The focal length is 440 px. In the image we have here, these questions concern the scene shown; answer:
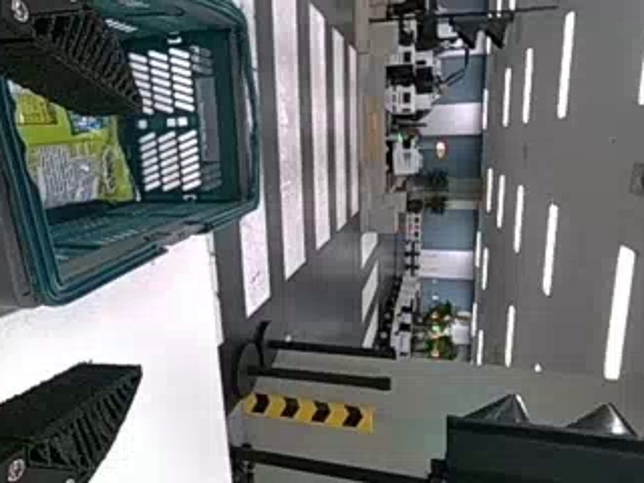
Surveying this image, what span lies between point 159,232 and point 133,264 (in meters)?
0.061

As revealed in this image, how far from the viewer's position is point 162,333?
0.582 m

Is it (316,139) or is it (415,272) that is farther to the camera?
(415,272)

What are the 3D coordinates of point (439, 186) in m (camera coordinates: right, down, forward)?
(3.659, -1.734, 13.793)

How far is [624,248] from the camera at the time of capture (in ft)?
12.425

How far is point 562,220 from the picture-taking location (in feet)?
18.507

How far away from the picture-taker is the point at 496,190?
37.194 feet

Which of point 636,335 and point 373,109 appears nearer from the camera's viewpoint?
point 636,335

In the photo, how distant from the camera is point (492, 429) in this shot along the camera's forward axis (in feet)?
5.440

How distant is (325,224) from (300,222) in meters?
0.873

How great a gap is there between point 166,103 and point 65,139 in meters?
0.150

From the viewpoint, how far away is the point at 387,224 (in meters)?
6.850

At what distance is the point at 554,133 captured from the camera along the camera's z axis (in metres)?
6.134

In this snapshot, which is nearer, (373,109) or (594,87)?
(594,87)

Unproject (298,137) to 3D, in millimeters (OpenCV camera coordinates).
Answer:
(-196, -864, 3625)

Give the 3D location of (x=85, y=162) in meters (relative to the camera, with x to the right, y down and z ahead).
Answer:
(-0.211, -0.071, 0.379)

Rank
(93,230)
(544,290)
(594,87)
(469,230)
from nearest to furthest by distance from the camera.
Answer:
(93,230) < (594,87) < (544,290) < (469,230)

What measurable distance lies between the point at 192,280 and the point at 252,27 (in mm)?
2440

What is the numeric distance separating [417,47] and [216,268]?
856.4cm

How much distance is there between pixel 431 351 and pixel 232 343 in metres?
9.119

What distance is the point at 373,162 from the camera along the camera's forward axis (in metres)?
7.159

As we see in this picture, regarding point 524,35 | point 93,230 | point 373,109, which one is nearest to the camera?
point 93,230

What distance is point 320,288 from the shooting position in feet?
15.033
